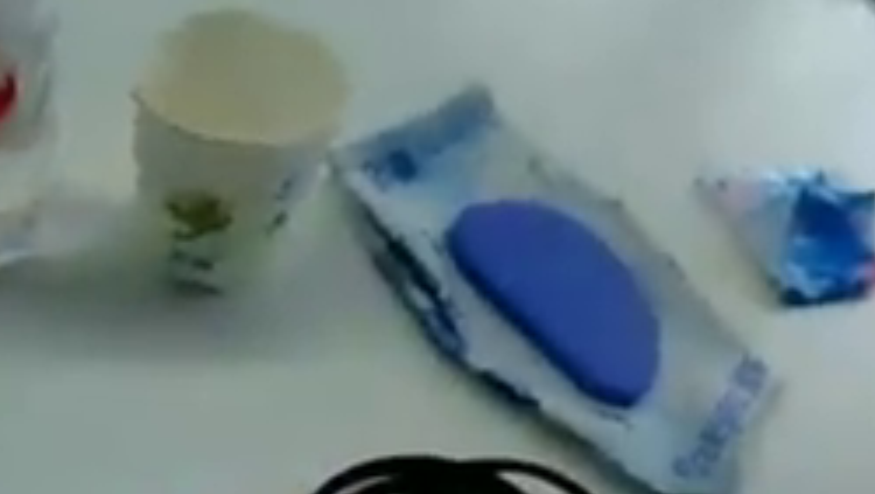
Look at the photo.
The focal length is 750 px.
length (the paper cup @ (243,96)):
3.7in.
distance camera to the blue tissue pack @ (523,271):
12.2in.
